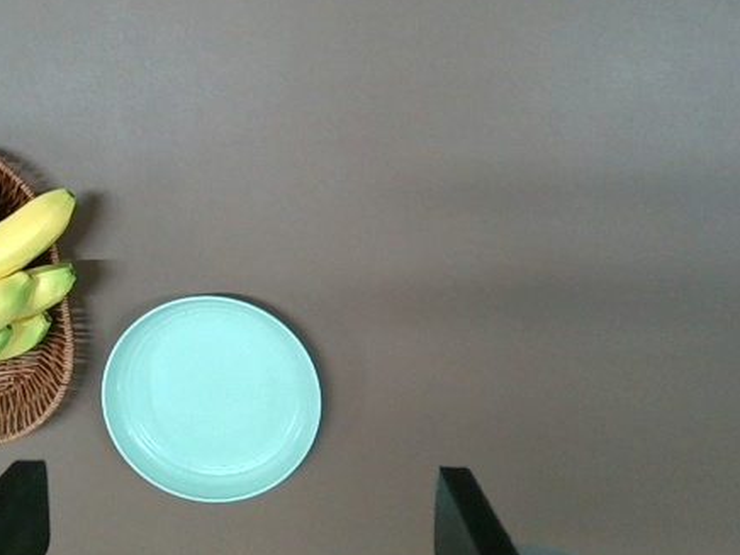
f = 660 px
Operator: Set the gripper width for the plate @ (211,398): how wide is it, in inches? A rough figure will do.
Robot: 8 inches.
